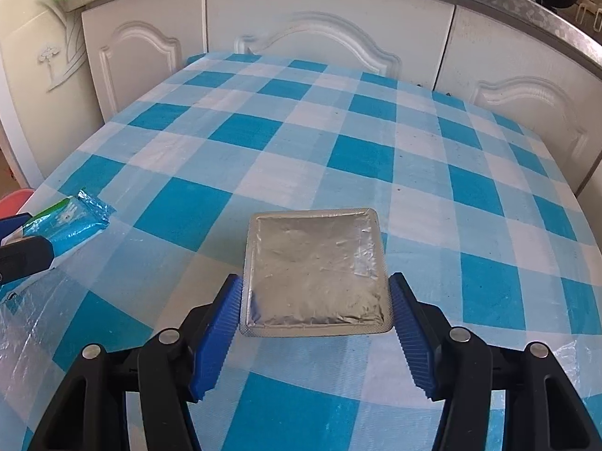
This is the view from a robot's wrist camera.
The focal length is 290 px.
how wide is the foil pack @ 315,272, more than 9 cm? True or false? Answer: False.
